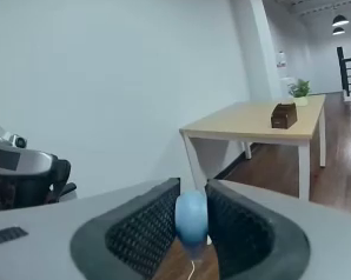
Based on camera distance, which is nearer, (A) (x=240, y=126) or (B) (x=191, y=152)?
(A) (x=240, y=126)

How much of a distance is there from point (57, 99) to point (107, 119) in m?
0.326

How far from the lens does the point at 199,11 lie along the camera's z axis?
1.514m

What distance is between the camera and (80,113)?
100.6 cm

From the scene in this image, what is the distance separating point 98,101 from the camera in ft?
3.486

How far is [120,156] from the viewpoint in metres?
1.205

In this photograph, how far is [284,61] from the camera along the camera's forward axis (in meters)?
2.448

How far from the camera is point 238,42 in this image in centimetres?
202.7

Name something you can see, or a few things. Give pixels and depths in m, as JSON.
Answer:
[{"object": "light wooden table", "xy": [258, 125], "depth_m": 1.072}]

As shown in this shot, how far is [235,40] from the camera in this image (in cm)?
196.6

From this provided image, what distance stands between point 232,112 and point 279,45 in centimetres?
293.4

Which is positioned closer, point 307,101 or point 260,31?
point 307,101

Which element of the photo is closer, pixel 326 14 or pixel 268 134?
pixel 268 134

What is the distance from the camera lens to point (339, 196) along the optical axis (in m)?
1.100

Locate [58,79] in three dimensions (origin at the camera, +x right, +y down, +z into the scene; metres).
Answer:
(-0.678, -0.307, 0.893)

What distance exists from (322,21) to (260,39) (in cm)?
466.6

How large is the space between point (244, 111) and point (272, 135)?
0.689m

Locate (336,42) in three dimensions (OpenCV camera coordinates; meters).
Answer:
(5.283, -2.878, 3.806)
